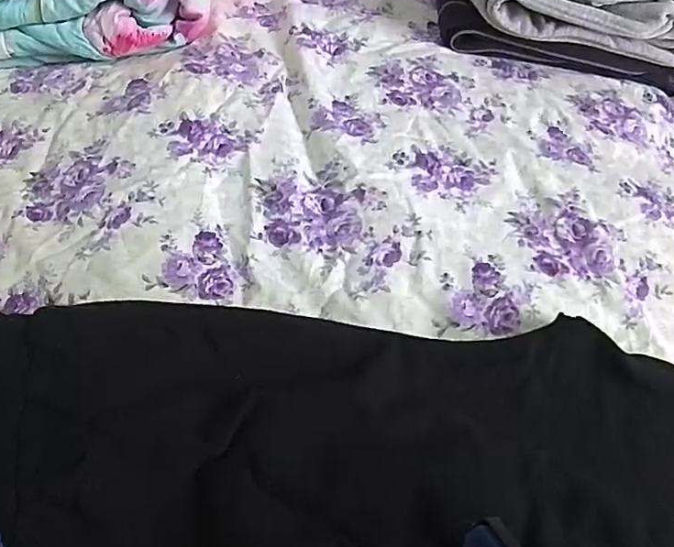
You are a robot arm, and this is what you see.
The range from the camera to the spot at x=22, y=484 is 7.3 inches.
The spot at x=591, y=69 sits 17.9 inches from the camera.
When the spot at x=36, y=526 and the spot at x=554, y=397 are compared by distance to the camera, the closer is the spot at x=36, y=526.
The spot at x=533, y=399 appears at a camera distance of 10.0 inches.
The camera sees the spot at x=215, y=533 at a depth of 7.7 inches.
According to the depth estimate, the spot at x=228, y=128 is 14.4 inches from the camera.
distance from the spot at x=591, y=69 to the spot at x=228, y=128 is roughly 13.1 inches
